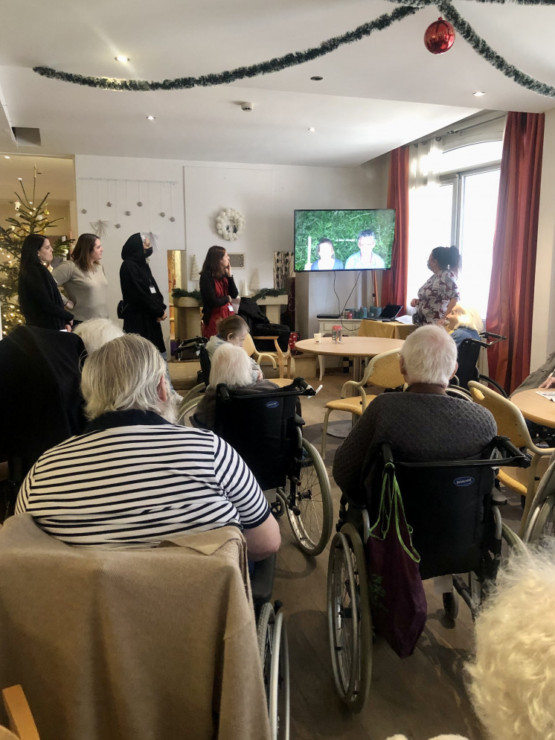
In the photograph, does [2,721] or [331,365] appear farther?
[331,365]

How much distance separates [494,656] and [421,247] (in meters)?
6.50

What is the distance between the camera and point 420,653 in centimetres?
186

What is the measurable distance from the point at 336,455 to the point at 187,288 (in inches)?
223

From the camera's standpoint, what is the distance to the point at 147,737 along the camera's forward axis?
2.91 ft

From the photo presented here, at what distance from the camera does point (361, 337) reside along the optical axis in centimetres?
487

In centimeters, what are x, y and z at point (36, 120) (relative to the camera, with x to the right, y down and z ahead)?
(-224, -232, 500)

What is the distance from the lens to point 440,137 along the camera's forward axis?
5985mm

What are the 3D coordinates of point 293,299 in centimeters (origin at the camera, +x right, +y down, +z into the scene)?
(22, -98, 754)

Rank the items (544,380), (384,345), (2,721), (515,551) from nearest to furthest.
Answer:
1. (2,721)
2. (515,551)
3. (544,380)
4. (384,345)

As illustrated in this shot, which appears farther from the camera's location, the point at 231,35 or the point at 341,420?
the point at 341,420

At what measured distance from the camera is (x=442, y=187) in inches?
245

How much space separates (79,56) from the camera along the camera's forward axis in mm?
3130

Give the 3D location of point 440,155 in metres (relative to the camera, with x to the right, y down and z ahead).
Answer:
(1.83, -2.40, 6.08)

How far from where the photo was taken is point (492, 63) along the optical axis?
3.00 meters

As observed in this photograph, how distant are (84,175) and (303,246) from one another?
279 centimetres

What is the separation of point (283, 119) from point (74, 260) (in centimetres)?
245

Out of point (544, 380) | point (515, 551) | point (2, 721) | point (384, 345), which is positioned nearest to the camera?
point (2, 721)

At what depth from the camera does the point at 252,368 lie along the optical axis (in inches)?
93.6

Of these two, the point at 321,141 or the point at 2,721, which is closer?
the point at 2,721

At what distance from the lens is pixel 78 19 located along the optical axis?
2684 mm

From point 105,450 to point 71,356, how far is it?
0.91 meters

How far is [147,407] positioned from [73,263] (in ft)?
9.76
